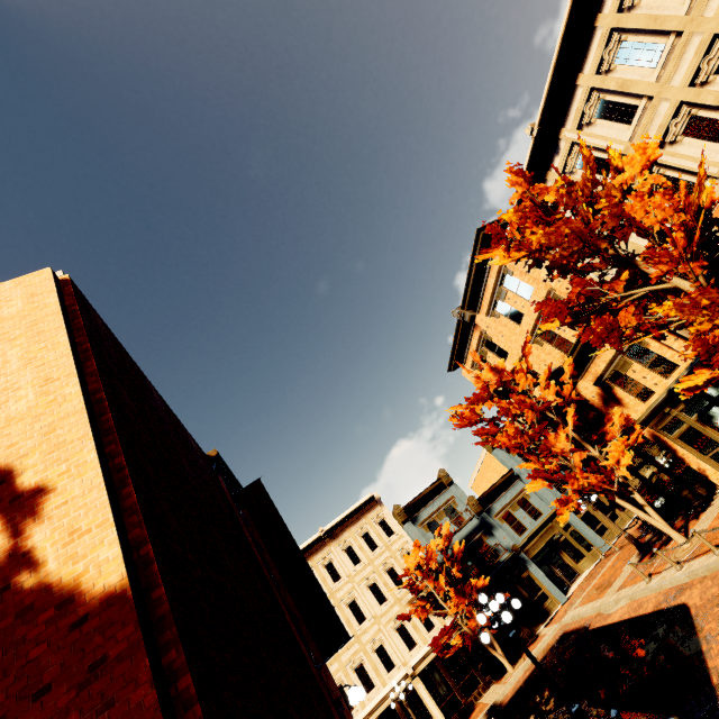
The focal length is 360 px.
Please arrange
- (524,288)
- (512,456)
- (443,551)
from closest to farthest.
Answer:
(524,288) < (443,551) < (512,456)

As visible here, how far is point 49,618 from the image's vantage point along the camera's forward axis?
9.41ft

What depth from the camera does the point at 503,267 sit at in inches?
774

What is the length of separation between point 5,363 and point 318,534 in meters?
26.3

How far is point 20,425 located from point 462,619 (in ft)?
85.5

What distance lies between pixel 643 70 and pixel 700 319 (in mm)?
9640

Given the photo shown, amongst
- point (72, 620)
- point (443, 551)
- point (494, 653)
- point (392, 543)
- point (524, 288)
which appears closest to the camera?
point (72, 620)

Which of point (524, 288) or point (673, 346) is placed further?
point (524, 288)

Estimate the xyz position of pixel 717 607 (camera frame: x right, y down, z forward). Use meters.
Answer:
(9.33, 6.46, 9.38)

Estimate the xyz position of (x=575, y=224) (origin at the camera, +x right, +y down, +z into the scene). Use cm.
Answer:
(546, -342, 907)

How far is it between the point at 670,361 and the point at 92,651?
19.9 meters

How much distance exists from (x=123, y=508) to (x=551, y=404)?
57.2 feet

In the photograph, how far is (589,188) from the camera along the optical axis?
370 inches

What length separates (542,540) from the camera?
1038 inches

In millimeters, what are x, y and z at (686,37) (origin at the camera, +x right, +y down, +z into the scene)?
(9785, -9618, 10742)

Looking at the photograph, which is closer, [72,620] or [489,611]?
[72,620]

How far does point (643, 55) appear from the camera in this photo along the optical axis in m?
11.8

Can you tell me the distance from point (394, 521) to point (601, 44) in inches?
1143

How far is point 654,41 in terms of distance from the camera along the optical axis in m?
11.4

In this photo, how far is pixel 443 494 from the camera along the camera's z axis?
29094mm

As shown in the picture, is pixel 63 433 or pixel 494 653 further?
pixel 494 653

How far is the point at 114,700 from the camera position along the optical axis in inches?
99.2

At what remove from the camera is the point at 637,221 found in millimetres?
8359
